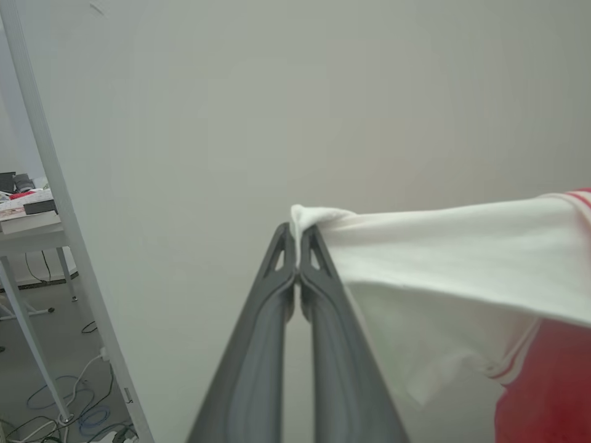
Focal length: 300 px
1. So which is further, the point at (15, 337) or the point at (404, 202)?
The point at (15, 337) sits farther back.
2. So which is further, the point at (430, 98) or the point at (53, 339)?
The point at (53, 339) sits farther back.
3. Estimate the distance between the camera and the point at (470, 164). (in centimeters)
It's roughly 41.8 cm from the lens.
